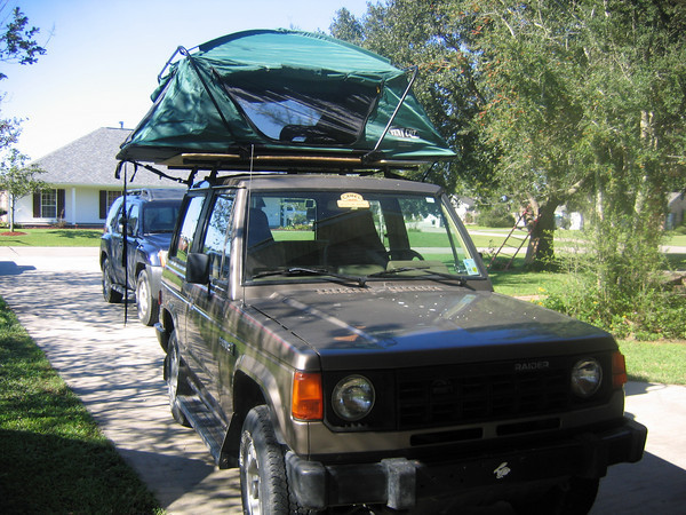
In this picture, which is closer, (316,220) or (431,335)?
(431,335)

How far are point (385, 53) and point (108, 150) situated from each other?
2402 cm

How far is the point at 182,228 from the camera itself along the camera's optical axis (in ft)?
19.8

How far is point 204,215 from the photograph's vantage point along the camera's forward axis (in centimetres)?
517

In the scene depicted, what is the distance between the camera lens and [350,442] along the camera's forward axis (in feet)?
9.69

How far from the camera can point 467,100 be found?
19.9 m

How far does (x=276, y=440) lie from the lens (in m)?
3.26

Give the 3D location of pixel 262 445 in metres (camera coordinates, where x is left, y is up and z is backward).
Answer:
(0.40, -0.94, -3.26)

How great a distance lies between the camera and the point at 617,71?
9.93m

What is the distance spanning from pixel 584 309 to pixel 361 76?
5.52m

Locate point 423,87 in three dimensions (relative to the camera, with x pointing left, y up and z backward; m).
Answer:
(-2.40, 5.06, -19.48)

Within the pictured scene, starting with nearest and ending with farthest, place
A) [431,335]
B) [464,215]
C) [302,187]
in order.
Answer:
[431,335]
[302,187]
[464,215]

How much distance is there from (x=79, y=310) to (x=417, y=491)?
397 inches

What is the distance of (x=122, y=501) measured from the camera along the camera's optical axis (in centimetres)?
423

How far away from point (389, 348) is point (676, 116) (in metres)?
8.81

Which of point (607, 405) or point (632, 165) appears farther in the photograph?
point (632, 165)

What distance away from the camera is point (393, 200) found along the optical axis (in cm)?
493

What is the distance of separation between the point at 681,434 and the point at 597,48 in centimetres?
677

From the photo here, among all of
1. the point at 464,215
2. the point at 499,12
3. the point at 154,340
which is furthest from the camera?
the point at 464,215

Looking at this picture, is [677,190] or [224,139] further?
[677,190]

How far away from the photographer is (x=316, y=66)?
5.99 metres

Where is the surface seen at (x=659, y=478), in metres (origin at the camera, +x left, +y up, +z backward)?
(-2.28, -1.59, -4.71)

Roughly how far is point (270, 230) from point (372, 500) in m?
2.12
